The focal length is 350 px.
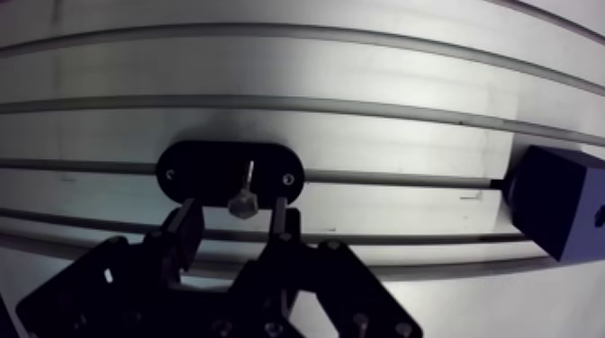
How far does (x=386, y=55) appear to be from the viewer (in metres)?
0.22

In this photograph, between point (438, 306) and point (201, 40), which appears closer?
point (201, 40)

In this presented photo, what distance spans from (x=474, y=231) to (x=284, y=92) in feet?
0.63

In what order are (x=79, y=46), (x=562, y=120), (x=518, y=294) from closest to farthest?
1. (x=79, y=46)
2. (x=562, y=120)
3. (x=518, y=294)

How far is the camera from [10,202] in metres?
0.24

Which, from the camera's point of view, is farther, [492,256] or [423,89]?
[492,256]

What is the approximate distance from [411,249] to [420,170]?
0.07 m

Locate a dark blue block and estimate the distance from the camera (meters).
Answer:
[558,211], 0.203 meters

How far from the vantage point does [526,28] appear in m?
0.21

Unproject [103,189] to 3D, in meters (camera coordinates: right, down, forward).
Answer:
(-0.154, 0.009, 0.241)

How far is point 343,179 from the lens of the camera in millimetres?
251

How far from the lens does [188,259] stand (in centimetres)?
14.5

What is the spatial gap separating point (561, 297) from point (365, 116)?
0.31 meters

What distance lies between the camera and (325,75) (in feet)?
0.73

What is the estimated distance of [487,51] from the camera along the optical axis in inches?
8.66

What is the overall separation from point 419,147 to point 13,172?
13.57 inches

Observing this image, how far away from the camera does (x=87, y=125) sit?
0.739 feet

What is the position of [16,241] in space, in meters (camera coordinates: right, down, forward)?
(-0.273, 0.061, 0.247)
